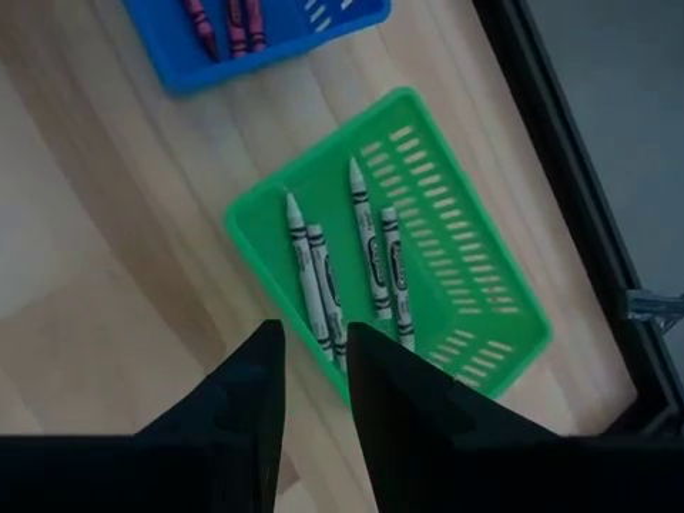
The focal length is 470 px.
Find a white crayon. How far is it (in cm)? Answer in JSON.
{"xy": [359, 190], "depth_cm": 25.8}
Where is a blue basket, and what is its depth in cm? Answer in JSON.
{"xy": [305, 22], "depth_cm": 25.4}
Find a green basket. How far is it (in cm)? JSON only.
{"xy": [482, 328], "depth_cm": 26.6}
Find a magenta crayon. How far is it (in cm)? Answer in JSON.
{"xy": [210, 42], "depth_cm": 23.3}
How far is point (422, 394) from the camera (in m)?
0.07
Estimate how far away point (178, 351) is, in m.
0.23
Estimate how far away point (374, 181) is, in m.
0.26
